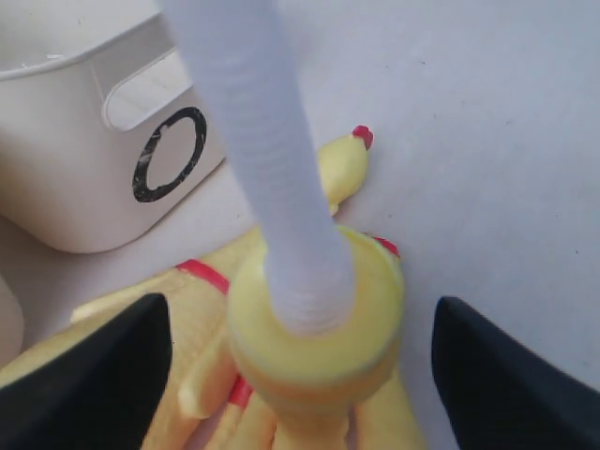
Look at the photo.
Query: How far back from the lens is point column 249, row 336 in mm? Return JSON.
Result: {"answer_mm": 94}
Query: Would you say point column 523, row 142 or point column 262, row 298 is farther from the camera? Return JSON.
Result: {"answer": "point column 523, row 142"}
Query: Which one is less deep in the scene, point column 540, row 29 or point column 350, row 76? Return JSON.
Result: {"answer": "point column 350, row 76"}
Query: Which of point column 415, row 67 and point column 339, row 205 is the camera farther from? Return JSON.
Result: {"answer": "point column 415, row 67"}
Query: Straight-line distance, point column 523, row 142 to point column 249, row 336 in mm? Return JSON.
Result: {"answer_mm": 361}
